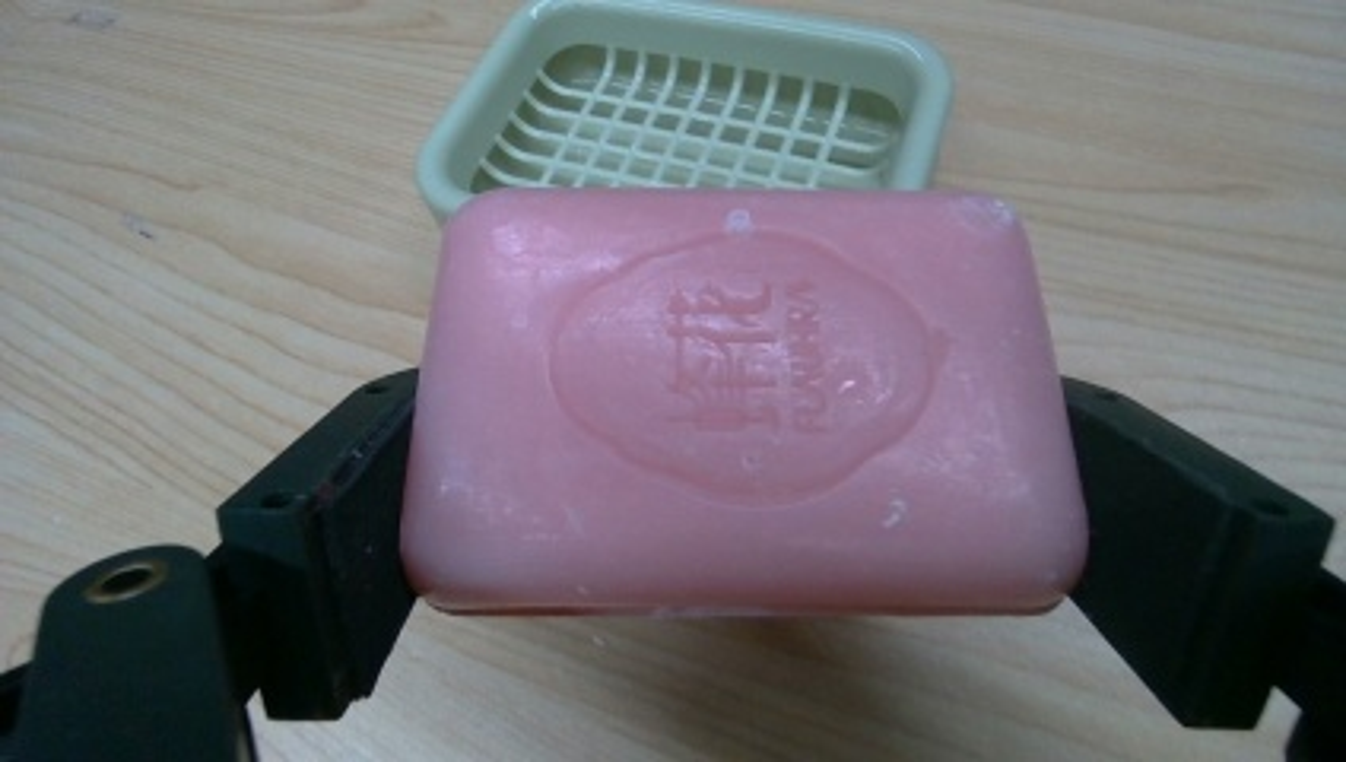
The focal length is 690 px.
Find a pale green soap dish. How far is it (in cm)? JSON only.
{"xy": [693, 96], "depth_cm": 19.9}
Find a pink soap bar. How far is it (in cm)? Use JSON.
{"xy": [747, 401], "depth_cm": 7.1}
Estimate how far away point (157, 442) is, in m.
0.182
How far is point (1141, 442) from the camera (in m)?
0.072
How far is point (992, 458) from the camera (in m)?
0.070
